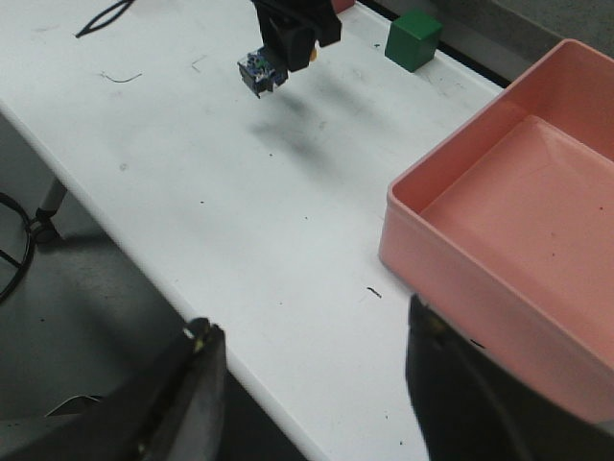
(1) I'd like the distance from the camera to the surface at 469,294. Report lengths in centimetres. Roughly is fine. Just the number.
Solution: 38
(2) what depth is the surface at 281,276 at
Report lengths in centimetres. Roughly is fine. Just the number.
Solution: 45
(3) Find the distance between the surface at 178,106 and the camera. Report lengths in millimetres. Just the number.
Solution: 560
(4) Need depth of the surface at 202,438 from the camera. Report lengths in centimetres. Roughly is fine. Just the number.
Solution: 10
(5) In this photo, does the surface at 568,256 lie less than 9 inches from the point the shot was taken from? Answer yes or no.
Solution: No.
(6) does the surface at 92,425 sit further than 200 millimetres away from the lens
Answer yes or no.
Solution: No.
